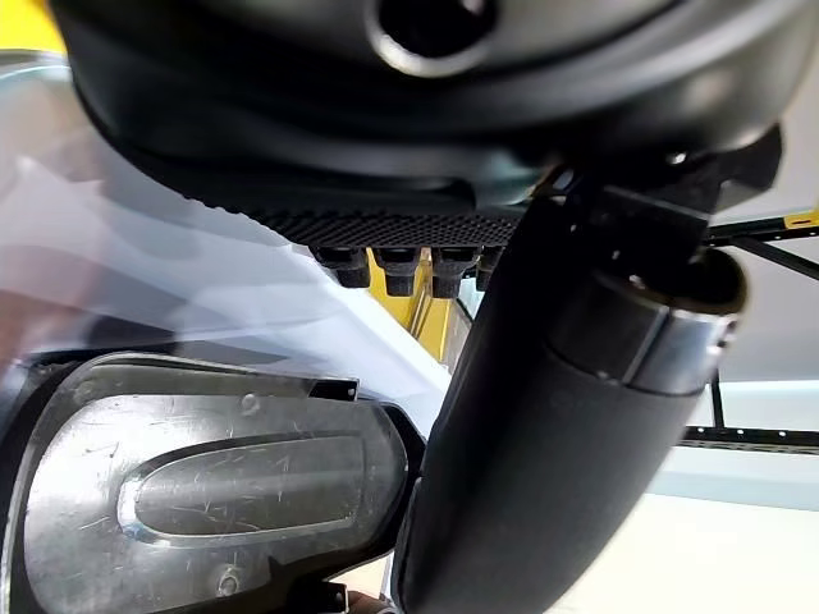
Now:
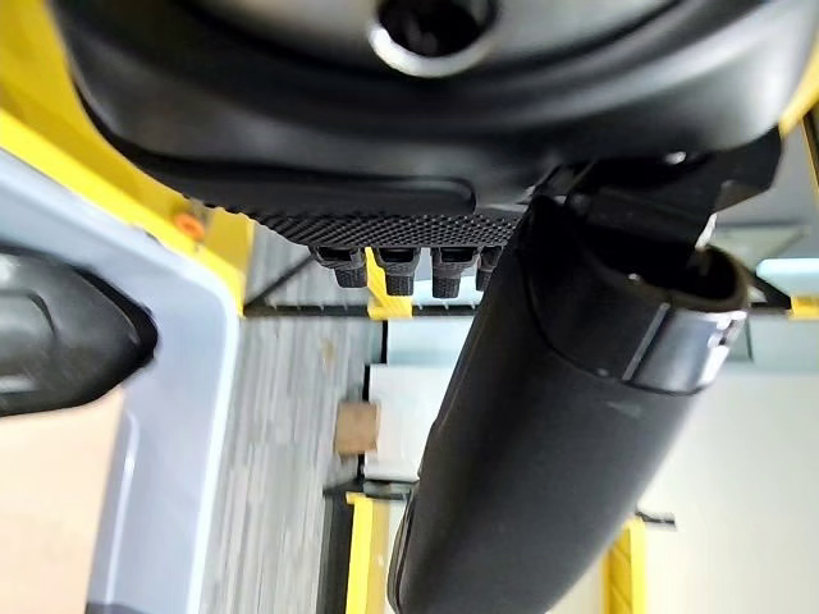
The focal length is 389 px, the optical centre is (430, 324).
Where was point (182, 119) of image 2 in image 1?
on the gripper
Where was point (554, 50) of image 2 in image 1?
on the gripper
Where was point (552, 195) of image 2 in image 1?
on the gripper
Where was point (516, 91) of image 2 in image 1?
on the gripper
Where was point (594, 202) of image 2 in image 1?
on the gripper
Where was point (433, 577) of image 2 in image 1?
on the gripper
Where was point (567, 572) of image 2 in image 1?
on the gripper
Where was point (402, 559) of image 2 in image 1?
on the gripper
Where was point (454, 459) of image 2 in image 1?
on the gripper
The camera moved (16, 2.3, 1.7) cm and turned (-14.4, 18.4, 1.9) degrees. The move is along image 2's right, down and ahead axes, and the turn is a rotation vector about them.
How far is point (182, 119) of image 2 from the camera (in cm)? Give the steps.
Same point in image 1: it moves with the camera, so can't triangulate
Depth by eye ≈ 5.2 cm
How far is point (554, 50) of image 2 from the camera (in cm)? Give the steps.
Same point in image 1: it moves with the camera, so can't triangulate
Depth by eye ≈ 4.1 cm
